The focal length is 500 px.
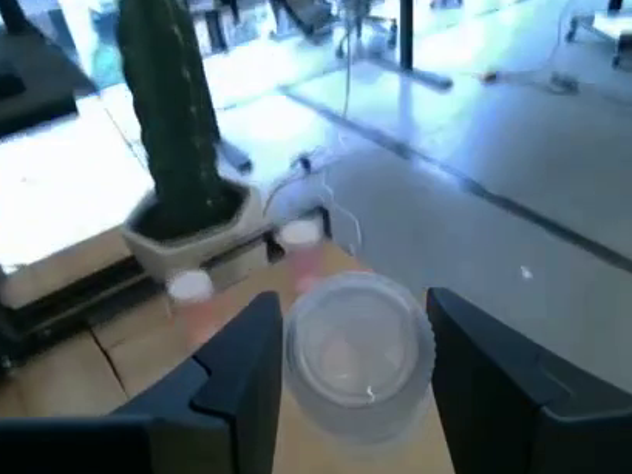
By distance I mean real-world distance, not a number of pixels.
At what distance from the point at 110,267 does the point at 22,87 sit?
408 mm

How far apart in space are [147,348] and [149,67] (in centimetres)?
23.0

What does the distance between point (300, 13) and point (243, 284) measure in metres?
3.655

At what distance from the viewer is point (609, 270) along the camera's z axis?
5.765ft

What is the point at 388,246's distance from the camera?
1.964 metres

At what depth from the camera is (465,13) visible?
3974 mm

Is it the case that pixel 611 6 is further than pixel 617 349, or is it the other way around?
pixel 611 6

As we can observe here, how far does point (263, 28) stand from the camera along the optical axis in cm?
377.4

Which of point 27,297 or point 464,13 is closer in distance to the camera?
point 27,297

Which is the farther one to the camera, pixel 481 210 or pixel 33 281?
pixel 481 210

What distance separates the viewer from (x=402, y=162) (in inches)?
94.72

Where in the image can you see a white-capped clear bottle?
[359, 357]

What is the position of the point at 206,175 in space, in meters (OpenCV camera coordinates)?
(-0.105, -0.059, 0.476)

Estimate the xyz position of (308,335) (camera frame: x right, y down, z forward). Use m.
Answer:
(-0.002, 0.020, 0.103)

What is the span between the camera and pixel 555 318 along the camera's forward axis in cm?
161.9

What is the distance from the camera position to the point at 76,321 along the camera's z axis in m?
0.573

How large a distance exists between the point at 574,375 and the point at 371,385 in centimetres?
4.0

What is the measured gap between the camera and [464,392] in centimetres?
8.1
